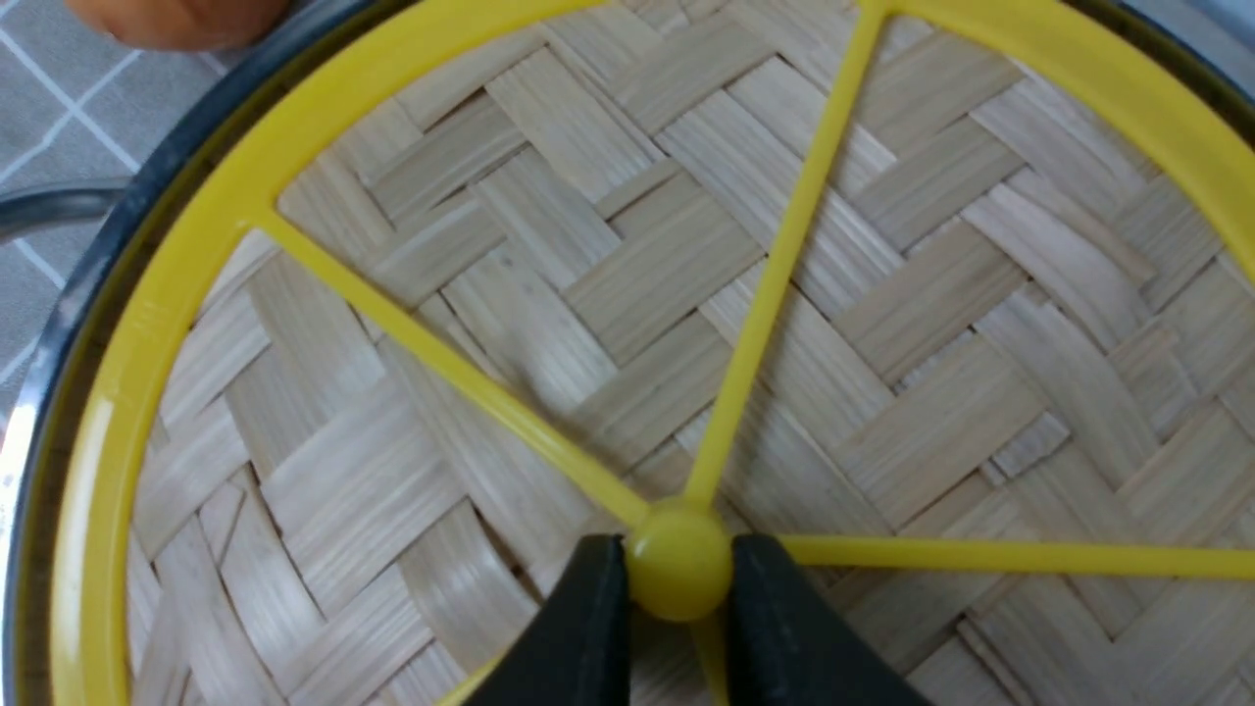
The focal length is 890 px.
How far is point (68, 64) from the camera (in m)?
0.296
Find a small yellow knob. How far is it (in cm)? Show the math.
Location: (677, 547)
Edges: (678, 498), (678, 621)
Apparent size = 621 − 498 = 123 px
Actual size ≈ 1.5 cm
Distance = focal length × actual size ÷ apparent size = 890 × 1.5 ÷ 123 = 10.9 cm
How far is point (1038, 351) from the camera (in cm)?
12.7
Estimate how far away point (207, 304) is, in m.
0.155
